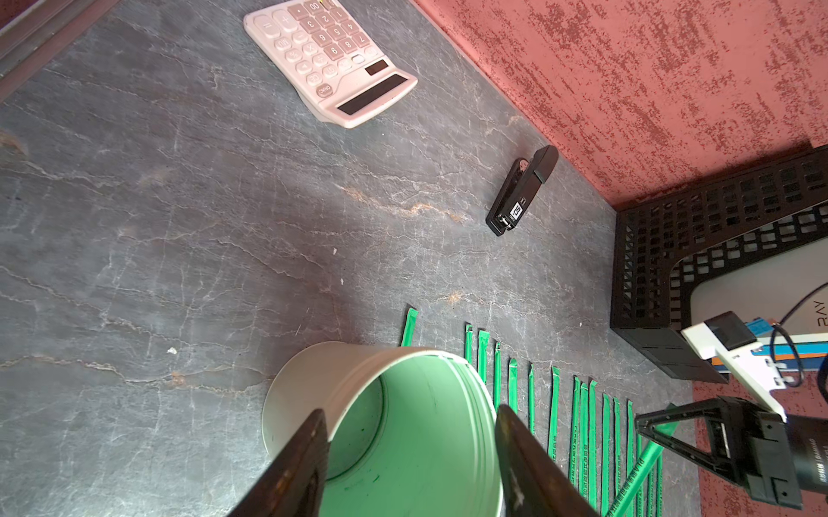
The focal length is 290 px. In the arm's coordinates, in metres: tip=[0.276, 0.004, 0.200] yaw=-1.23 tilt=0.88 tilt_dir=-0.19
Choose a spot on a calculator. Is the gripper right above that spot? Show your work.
Calculator: at (346, 79)
Going straight down, the gripper lands at: (295, 371)
Error right in the image ≈ 0.019 m
Error up in the image ≈ 0.269 m
Image right, in the arm's axes = (cos(yaw), sin(yaw)) = (cos(-1.23), sin(-1.23)) = (0.334, -0.942)
Image up, in the arm's axes = (-sin(yaw), cos(yaw)) = (0.942, 0.334)
Move = error right * image right + error up * image up = 0.019 * (0.334, -0.942) + 0.269 * (0.942, 0.334) = (0.260, 0.072) m
Target = tip + move = (0.276, 0.004) + (0.260, 0.072) = (0.536, 0.076) m
Distance to move = sqrt(0.260^2 + 0.072^2) = 0.270 m
Lined up (within 0.02 m)? 0.270 >= 0.02, so no
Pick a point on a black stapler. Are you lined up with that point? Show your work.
Black stapler: at (530, 175)
Going straight down, the gripper lands at: (295, 371)
Error right in the image ≈ 0.283 m
Error up in the image ≈ 0.234 m
Image right, in the arm's axes = (cos(yaw), sin(yaw)) = (cos(-1.23), sin(-1.23)) = (0.334, -0.942)
Image up, in the arm's axes = (-sin(yaw), cos(yaw)) = (0.942, 0.334)
Move = error right * image right + error up * image up = 0.283 * (0.334, -0.942) + 0.234 * (0.942, 0.334) = (0.315, -0.188) m
Target = tip + move = (0.276, 0.004) + (0.315, -0.188) = (0.591, -0.184) m
Distance to move = sqrt(0.315^2 + (-0.188)^2) = 0.367 m
Lined up (within 0.02 m)? 0.367 >= 0.02, so no
